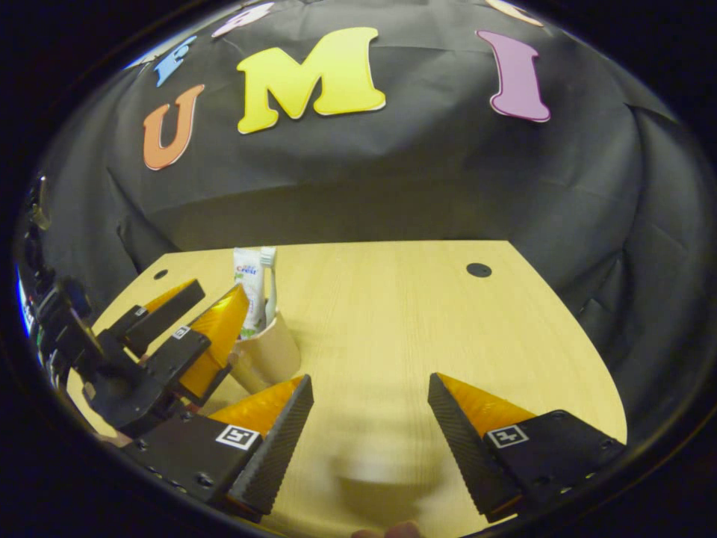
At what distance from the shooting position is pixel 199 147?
1.485ft

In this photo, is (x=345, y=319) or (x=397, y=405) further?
(x=345, y=319)

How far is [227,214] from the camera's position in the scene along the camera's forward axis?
0.565m

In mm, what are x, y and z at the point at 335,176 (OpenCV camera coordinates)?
(-51, -226, 482)

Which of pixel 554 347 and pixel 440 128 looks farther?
pixel 440 128

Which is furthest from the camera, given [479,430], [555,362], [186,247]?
[186,247]

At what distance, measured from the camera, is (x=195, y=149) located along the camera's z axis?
0.455 metres

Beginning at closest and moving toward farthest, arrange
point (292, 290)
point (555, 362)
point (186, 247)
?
point (555, 362) → point (292, 290) → point (186, 247)

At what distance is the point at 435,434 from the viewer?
0.179 metres

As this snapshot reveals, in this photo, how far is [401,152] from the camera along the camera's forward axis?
428 millimetres

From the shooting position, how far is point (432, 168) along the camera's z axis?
0.440 meters

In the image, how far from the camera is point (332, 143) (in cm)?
43.6

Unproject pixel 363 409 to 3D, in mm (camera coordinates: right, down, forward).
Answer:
(3, 173, 218)

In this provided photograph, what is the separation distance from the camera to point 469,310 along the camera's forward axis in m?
0.341

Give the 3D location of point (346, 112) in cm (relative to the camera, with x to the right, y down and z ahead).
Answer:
(-3.1, -36.2, 39.0)

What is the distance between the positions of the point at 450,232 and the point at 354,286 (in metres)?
0.289

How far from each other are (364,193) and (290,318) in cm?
33.1

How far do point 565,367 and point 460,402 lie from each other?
259mm

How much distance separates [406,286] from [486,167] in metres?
0.335

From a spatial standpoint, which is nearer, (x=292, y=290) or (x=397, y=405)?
(x=397, y=405)

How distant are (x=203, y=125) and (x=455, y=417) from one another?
2.515ft

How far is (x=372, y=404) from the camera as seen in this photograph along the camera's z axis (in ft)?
0.733

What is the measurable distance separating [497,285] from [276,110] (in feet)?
2.037
